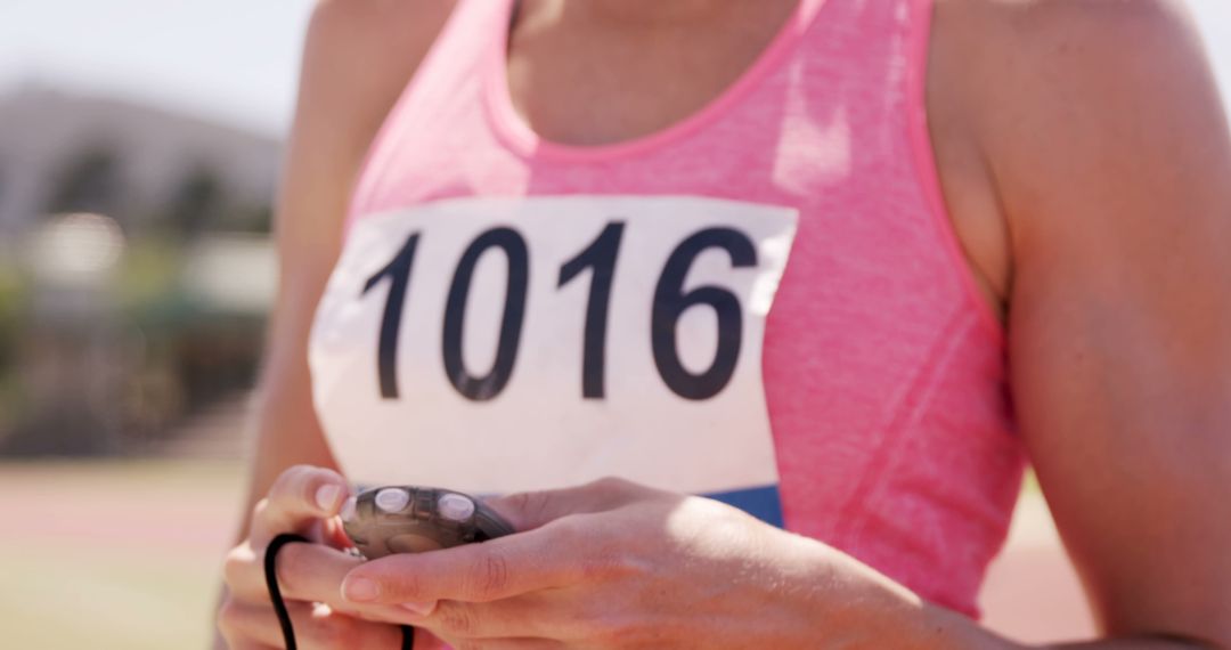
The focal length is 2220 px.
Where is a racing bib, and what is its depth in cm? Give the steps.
Pixel: (556, 343)
Opposite edges: (309, 355), (764, 336)
Span in pixels = √((764 − 309)² + (355 − 336)²) = 455 px
True span ≈ 21.0 cm
Depth = focal length × true span / span in pixels = 2220 × 21.0 / 455 = 102.5 cm
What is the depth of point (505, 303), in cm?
104.2
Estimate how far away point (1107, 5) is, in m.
0.98
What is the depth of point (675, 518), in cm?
87.0
